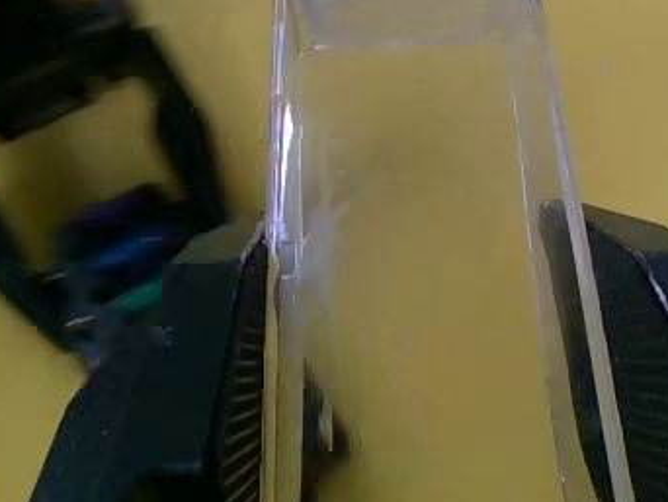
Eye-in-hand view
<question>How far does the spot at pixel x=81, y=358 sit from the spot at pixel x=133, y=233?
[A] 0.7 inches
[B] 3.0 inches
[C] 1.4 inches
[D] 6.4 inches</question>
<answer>C</answer>
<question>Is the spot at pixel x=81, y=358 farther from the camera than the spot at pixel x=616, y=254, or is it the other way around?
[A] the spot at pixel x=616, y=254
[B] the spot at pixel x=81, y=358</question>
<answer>B</answer>
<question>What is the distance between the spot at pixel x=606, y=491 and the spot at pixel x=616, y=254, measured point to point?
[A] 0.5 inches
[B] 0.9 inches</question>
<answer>B</answer>
